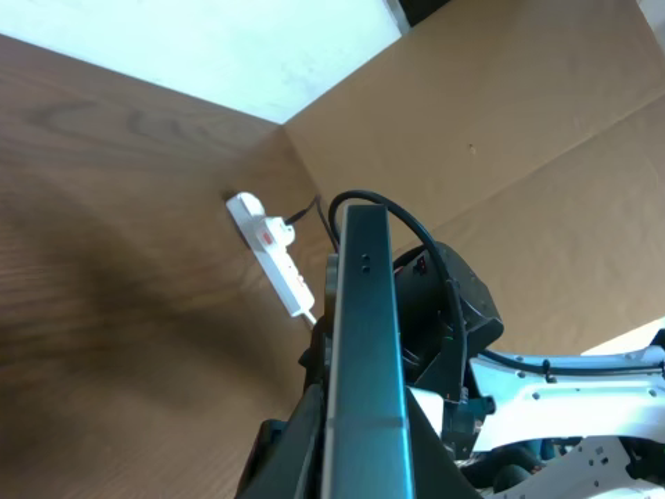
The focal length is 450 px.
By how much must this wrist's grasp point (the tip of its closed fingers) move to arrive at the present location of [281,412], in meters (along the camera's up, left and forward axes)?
(-0.171, 0.070, 0.478)

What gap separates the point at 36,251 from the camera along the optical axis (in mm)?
406

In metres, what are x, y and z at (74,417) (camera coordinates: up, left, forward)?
(-0.128, 0.194, 0.357)

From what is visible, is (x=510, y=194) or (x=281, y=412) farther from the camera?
(x=510, y=194)

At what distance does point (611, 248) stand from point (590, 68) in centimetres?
38.3

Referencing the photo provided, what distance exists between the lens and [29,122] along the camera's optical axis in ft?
1.554

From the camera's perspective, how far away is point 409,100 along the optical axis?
3.391 feet

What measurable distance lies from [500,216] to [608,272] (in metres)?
0.259

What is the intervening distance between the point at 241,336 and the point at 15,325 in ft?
0.865

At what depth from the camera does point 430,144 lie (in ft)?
3.367

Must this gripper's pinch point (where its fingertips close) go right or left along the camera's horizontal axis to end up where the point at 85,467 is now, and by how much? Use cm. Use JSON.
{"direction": "left", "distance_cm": 18.8}

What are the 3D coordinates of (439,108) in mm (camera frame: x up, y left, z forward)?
(321, -246, 1009)

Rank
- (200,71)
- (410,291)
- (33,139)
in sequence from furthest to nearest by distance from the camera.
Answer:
(200,71) > (33,139) > (410,291)

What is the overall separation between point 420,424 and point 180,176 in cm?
63.6

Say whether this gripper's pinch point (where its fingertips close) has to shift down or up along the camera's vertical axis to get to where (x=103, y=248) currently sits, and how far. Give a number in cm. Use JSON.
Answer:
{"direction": "up", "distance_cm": 3.4}

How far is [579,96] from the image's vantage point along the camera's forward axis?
0.903 meters

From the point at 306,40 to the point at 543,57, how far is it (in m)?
0.502

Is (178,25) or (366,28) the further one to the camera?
(366,28)

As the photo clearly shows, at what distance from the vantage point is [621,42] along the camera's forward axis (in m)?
0.864

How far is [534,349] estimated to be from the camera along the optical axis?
986 millimetres

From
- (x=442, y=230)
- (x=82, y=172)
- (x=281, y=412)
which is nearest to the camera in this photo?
(x=82, y=172)

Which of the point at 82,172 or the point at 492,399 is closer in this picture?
the point at 492,399

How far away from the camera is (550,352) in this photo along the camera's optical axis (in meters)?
0.974

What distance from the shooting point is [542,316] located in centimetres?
97.6

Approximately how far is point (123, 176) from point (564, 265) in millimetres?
865

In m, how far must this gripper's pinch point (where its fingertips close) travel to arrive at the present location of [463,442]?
0.248

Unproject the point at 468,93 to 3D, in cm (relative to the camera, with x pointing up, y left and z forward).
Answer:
(34.9, -30.6, 98.3)
